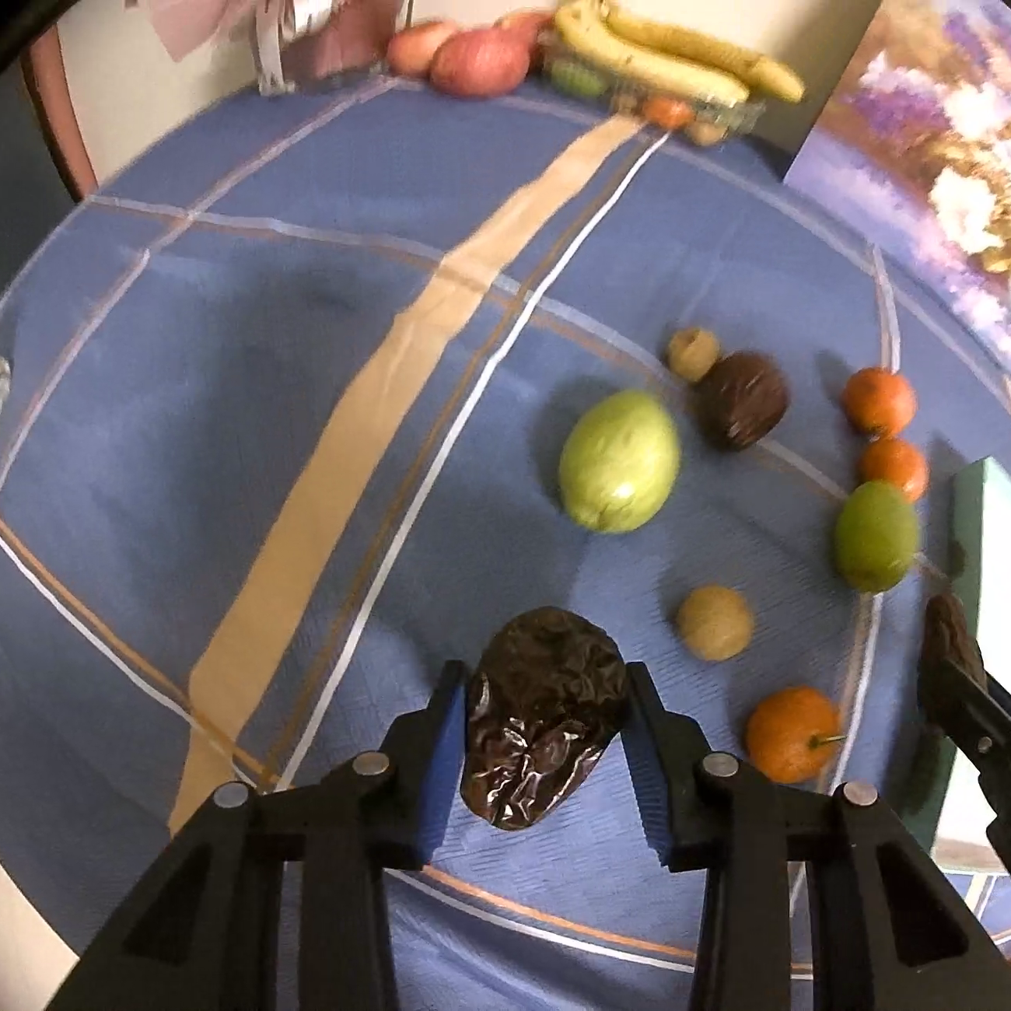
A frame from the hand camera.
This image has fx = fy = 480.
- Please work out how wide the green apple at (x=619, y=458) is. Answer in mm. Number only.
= 38
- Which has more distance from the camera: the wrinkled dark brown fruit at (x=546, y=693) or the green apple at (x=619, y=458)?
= green apple
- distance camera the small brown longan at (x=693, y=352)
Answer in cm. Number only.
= 18.3
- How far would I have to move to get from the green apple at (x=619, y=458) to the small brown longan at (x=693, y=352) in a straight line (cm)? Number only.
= 7.6
